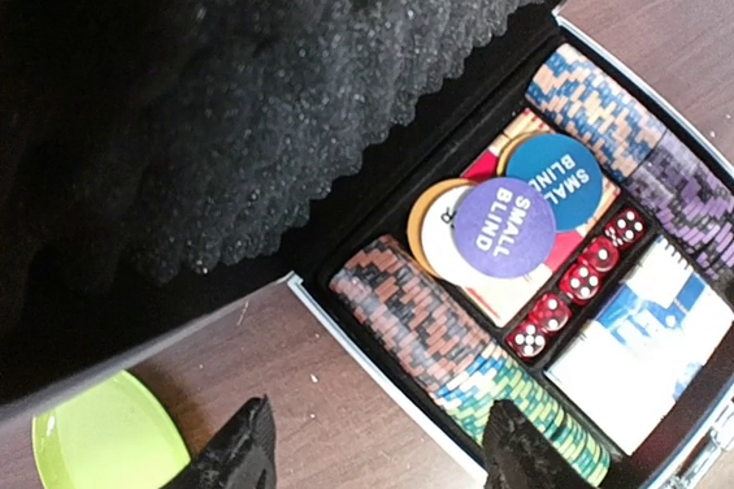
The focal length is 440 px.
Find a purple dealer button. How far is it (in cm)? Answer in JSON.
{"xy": [506, 220], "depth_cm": 19.0}
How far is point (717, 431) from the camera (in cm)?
15.2
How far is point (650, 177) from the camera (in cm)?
18.3
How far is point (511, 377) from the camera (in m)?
0.171
